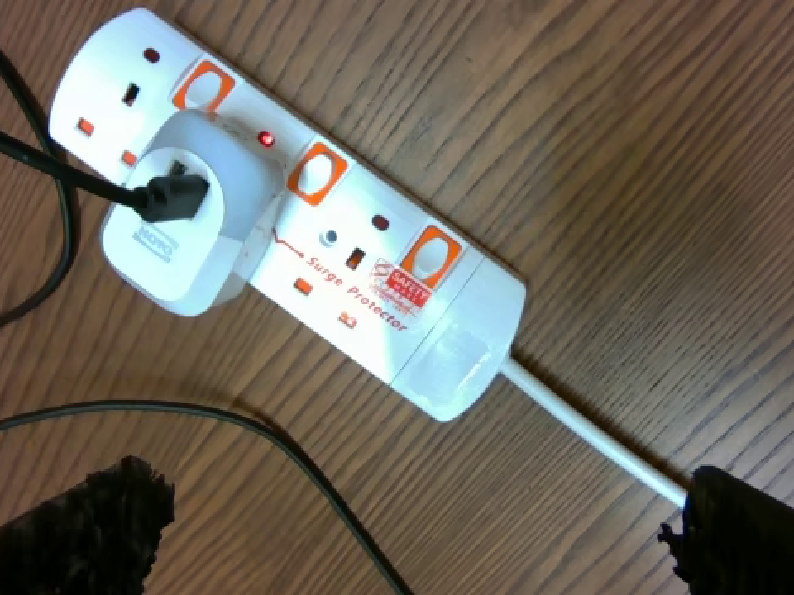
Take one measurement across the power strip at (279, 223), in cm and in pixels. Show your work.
Actual size ≈ 6.3 cm
Edge pixels: (242, 275), (337, 144)
Size in pixels = sqrt((337 - 242)^2 + (275 - 144)^2) = 162 px
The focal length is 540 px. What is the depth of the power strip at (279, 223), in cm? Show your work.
Depth = focal length * actual size / size in pixels = 540 * 6.3 / 162 = 21.0 cm
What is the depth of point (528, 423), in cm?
24.0
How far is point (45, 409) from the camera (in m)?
0.274
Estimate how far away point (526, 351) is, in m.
0.233
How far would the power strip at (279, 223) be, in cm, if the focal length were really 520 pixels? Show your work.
Depth = focal length * actual size / size in pixels = 520 * 6.3 / 162 = 20.2 cm
